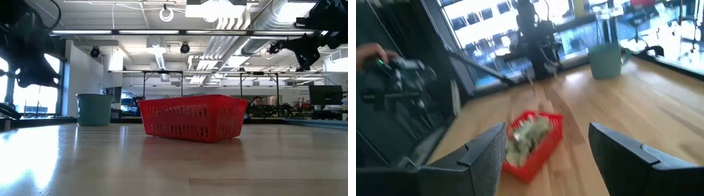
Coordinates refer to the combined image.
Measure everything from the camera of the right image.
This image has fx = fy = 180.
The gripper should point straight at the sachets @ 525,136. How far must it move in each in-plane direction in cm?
left: 2.5, down: 13.9

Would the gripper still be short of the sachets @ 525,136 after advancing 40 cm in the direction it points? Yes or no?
no

